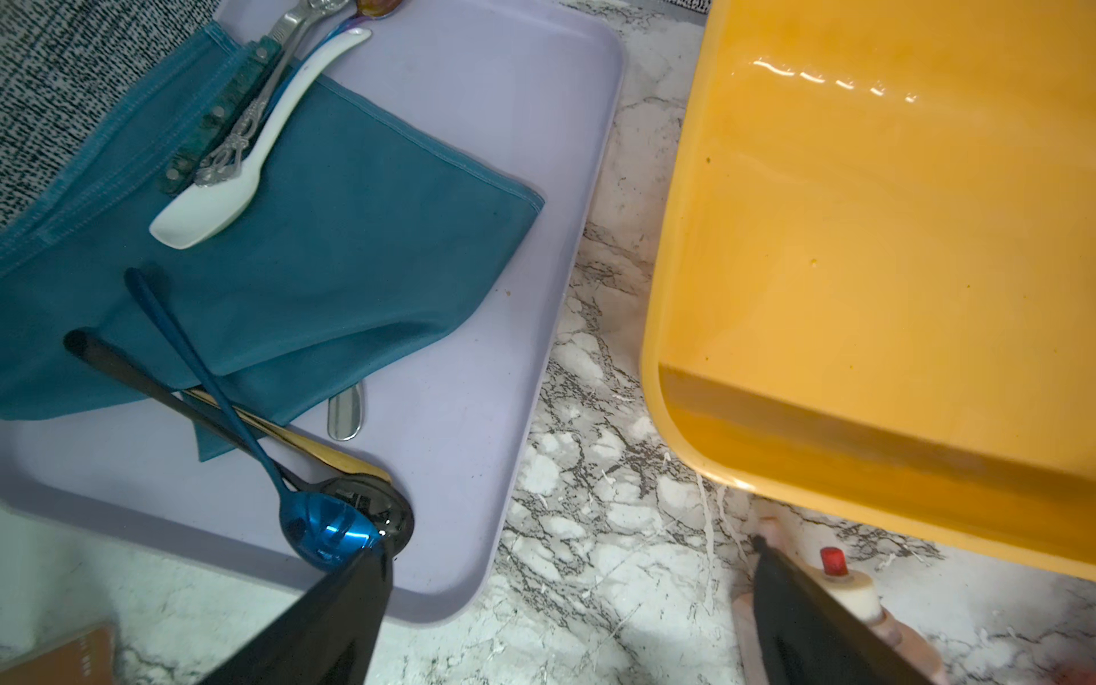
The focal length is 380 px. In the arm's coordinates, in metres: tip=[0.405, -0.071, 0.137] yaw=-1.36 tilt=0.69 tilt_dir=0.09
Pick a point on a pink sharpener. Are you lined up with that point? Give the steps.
Pink sharpener: at (860, 597)
Spot straight below the gripper: (538, 492)
Offset right in the picture ~ 0.130 m
Offset up in the picture ~ -0.032 m
Picture right, in the arm's axes = (cos(yaw), sin(yaw)) = (cos(-1.36), sin(-1.36)) = (0.209, -0.978)
Picture up, in the arm's axes = (-sin(yaw), cos(yaw)) = (0.978, 0.209)
Move = offset right * picture right + offset up * picture up = 0.130 * (0.209, -0.978) + (-0.032) * (0.978, 0.209) = (-0.004, -0.134) m
Target = tip + move = (0.405, -0.071) + (-0.004, -0.134) = (0.401, -0.205) m
Length of the move = sqrt((-0.004)**2 + (-0.134)**2) = 0.134 m
Lined up (within 0.02 m)? 0.134 >= 0.02, so no
